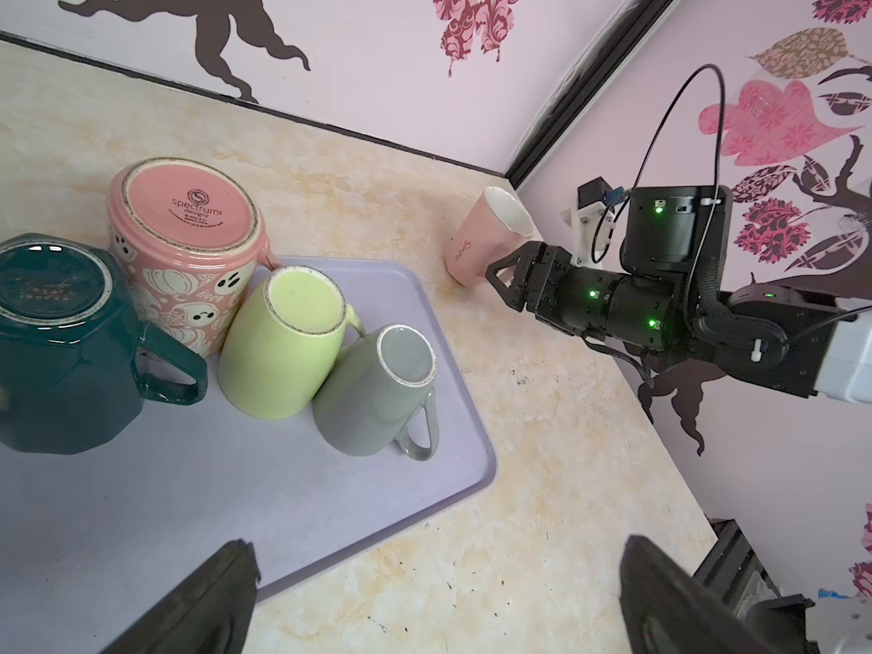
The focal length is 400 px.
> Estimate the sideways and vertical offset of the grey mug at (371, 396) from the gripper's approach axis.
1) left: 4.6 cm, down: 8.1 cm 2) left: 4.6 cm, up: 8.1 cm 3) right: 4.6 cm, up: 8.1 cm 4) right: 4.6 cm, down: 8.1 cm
1) left: 4.6 cm, down: 8.1 cm
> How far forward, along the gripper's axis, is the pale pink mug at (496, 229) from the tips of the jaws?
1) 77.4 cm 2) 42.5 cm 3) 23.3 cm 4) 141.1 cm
2) 42.5 cm
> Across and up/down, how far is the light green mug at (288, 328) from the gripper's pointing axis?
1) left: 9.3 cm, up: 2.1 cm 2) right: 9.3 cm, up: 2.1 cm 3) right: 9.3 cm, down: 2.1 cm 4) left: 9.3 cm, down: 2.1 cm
4) left: 9.3 cm, down: 2.1 cm
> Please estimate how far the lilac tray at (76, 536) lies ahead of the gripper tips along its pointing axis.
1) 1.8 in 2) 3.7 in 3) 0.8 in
2) 3.7 in
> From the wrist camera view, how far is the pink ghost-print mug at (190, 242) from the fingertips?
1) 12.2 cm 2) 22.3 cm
2) 22.3 cm
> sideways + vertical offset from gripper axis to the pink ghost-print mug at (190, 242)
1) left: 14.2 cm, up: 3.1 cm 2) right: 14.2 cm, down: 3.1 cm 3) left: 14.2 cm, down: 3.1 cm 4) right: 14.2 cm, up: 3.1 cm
1) left: 14.2 cm, up: 3.1 cm
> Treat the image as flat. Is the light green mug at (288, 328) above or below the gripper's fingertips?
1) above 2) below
1) above
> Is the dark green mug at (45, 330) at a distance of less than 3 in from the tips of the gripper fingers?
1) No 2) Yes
1) No
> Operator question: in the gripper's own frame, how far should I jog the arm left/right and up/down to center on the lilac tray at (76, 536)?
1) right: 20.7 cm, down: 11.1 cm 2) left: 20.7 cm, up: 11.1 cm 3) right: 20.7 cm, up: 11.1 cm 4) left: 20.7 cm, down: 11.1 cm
4) left: 20.7 cm, down: 11.1 cm
